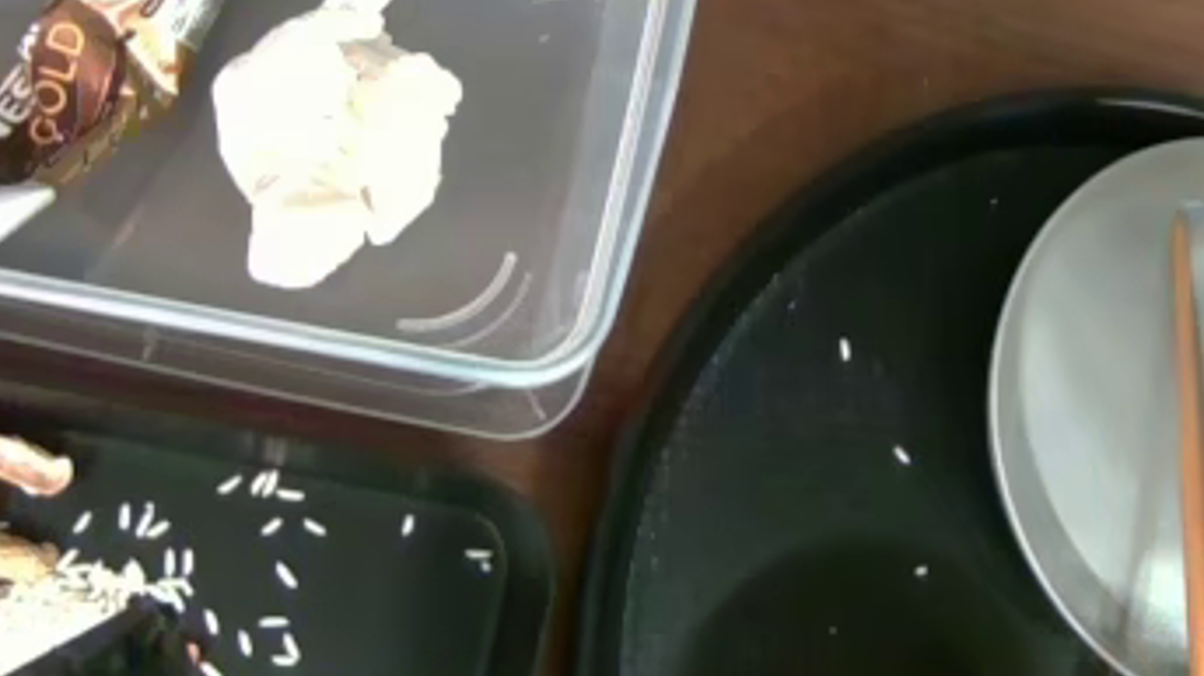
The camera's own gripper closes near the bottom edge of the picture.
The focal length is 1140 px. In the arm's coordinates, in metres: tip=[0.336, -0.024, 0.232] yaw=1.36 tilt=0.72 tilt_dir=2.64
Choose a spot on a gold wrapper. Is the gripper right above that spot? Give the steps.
Gold wrapper: at (113, 40)
Going straight down, the gripper lands at: (544, 563)
Offset right in the image ≈ -0.121 m
Offset up in the image ≈ 0.131 m
Image right, in the arm's axes = (cos(yaw), sin(yaw)) = (cos(1.36), sin(1.36)) = (0.209, 0.978)
Image up, in the arm's axes = (-sin(yaw), cos(yaw)) = (-0.978, 0.209)
Move = offset right * image right + offset up * image up = -0.121 * (0.209, 0.978) + 0.131 * (-0.978, 0.209) = (-0.153, -0.091) m
Target = tip + move = (0.336, -0.024) + (-0.153, -0.091) = (0.183, -0.115) m
Length of the move = sqrt((-0.153)^2 + (-0.091)^2) = 0.178 m
Lined up (within 0.02 m)? 0.178 >= 0.02, so no
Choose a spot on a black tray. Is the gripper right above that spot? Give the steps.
Black tray: at (813, 600)
Going straight down, the gripper lands at: (544, 563)
Offset right in the image ≈ 0.080 m
Offset up in the image ≈ -0.011 m
Image right, in the arm's axes = (cos(yaw), sin(yaw)) = (cos(1.36), sin(1.36)) = (0.209, 0.978)
Image up, in the arm's axes = (-sin(yaw), cos(yaw)) = (-0.978, 0.209)
Move = offset right * image right + offset up * image up = 0.080 * (0.209, 0.978) + (-0.011) * (-0.978, 0.209) = (0.027, 0.076) m
Target = tip + move = (0.336, -0.024) + (0.027, 0.076) = (0.363, 0.052) m
Length of the move = sqrt(0.027^2 + 0.076^2) = 0.081 m
Lined up (within 0.02 m)? 0.081 >= 0.02, so no
